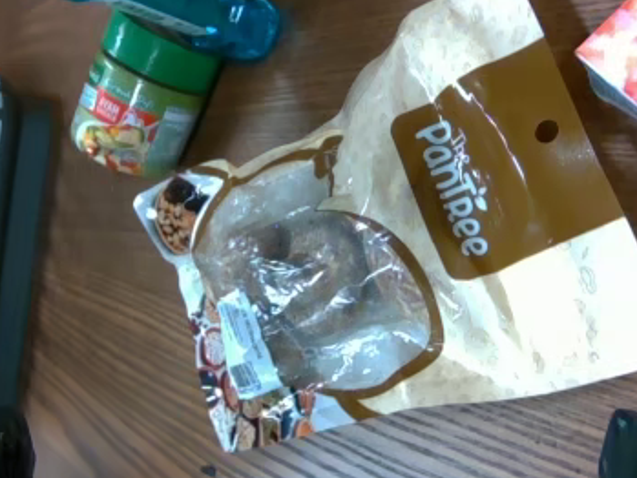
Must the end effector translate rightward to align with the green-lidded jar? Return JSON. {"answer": false}
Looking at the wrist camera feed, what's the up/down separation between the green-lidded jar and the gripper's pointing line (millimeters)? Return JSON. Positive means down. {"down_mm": -8}
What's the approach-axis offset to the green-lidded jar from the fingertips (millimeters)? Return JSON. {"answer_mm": 251}
